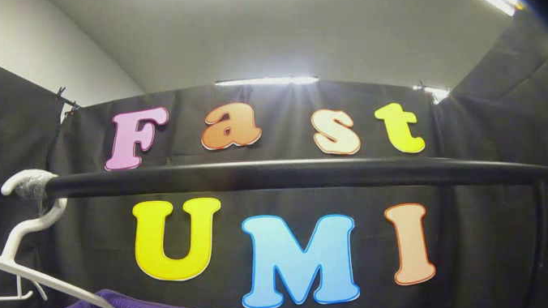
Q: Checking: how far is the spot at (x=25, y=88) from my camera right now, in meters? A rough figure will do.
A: The spot at (x=25, y=88) appears at a camera distance of 0.85 meters.
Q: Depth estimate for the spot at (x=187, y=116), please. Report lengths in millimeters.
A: The z-distance from the camera to the spot at (x=187, y=116) is 1034 millimeters.
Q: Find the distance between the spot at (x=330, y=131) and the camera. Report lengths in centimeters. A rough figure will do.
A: From the viewpoint of this photo, the spot at (x=330, y=131) is 97 centimeters away.
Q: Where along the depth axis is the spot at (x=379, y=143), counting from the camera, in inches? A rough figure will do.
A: From the lens, the spot at (x=379, y=143) is about 38 inches away.
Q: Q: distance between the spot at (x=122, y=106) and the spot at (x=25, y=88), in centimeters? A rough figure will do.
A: The spot at (x=122, y=106) and the spot at (x=25, y=88) sit about 60 centimeters from each other.
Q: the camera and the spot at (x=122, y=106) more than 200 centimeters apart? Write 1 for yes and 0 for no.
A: 0
